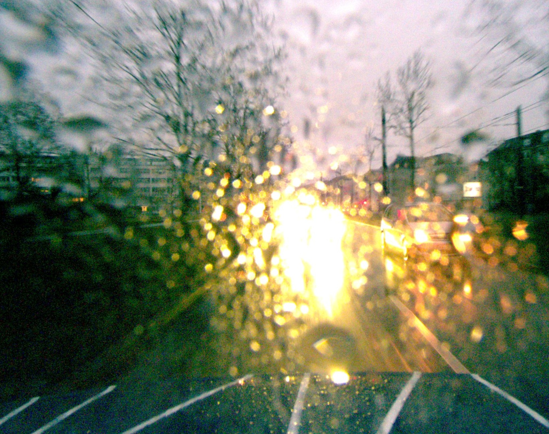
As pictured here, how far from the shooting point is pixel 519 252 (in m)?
8.64

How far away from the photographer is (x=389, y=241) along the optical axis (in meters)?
9.69

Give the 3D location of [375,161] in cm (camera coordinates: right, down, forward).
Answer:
(875, -478, 2701)

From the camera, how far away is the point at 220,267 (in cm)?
857

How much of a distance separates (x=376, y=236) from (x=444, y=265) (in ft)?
12.4

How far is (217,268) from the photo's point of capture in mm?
8448

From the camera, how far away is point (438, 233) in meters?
8.58

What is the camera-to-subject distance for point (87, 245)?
1373 centimetres

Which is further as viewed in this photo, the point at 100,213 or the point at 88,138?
the point at 100,213

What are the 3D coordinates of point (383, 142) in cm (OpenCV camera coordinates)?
(781, -527, 2220)

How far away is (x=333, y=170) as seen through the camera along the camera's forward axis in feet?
156

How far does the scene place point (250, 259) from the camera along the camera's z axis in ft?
35.9

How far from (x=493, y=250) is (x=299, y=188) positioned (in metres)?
10.4

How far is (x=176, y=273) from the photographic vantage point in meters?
7.94

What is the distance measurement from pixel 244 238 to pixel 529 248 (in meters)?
11.7

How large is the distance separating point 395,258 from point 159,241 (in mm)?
10580

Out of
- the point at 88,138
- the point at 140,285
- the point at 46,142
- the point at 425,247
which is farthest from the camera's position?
the point at 46,142

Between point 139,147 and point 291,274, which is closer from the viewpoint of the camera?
point 291,274

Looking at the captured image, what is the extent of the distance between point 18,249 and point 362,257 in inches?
472

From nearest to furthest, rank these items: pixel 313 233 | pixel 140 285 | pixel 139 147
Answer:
pixel 140 285 → pixel 139 147 → pixel 313 233

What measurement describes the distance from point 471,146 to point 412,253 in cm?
2397

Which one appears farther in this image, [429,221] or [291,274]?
[429,221]

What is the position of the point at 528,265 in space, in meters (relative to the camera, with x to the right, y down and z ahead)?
(5.94, 1.12, 7.03)
